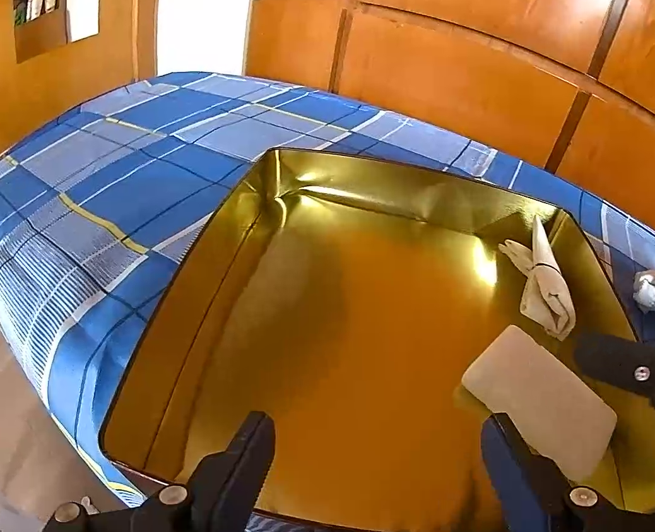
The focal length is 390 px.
pixel (139, 350) depth estimate = 154 mm
pixel (476, 469) camera distance = 173 mm
range to pixel (184, 135) = 441 mm
pixel (302, 314) depth from viewpoint = 245 mm
line length pixel (302, 314) to pixel (184, 135) = 320 mm
